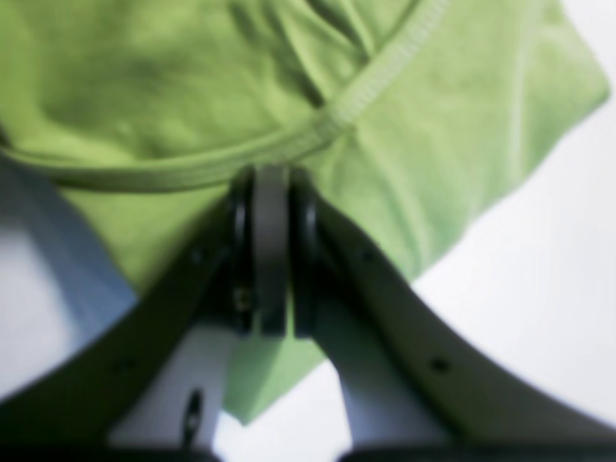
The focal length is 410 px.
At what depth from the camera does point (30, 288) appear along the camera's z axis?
14.7 centimetres

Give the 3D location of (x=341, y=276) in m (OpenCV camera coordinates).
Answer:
(0.006, 0.009, 0.080)

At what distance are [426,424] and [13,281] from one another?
0.511ft

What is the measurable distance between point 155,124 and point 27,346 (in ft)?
0.336

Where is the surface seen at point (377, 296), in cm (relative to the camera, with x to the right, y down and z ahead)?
(1.2, 1.2, 7.2)

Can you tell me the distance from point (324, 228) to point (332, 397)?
123 millimetres

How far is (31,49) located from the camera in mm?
111

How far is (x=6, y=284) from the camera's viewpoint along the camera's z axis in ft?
0.475

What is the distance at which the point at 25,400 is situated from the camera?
48 mm

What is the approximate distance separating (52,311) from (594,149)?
0.265 m

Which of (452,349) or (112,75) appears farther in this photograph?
(112,75)

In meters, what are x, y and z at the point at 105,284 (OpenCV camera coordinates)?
(-0.080, 0.021, 0.155)

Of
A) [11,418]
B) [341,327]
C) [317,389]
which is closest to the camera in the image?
[11,418]

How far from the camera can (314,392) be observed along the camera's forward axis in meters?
0.184

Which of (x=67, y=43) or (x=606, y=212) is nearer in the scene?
(x=67, y=43)

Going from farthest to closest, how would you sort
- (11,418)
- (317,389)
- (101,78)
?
(317,389) > (101,78) > (11,418)

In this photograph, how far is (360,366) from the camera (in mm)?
76

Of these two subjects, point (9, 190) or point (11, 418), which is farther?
point (9, 190)

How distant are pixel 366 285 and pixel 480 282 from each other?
0.146 m

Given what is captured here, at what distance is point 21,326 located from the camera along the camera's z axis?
14.7 cm

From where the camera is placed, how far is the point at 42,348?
0.490ft

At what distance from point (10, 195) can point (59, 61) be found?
0.061 m

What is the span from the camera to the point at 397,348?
0.062 meters
